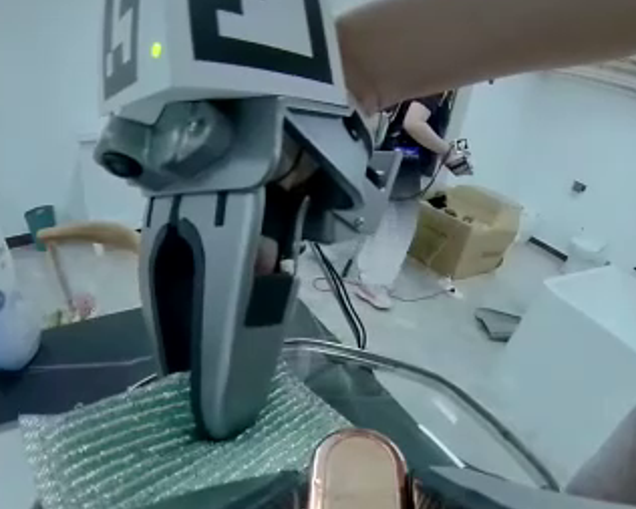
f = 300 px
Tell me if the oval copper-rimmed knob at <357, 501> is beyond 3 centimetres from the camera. yes
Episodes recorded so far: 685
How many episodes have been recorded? 685 episodes
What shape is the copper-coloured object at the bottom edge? It is elongated with a rounded top.
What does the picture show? A grey gripper presses on a shiny green ribbed cloth on a dark surface, with a person and an open cardboard box in the background of a white room.
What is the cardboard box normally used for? Storing or carrying things
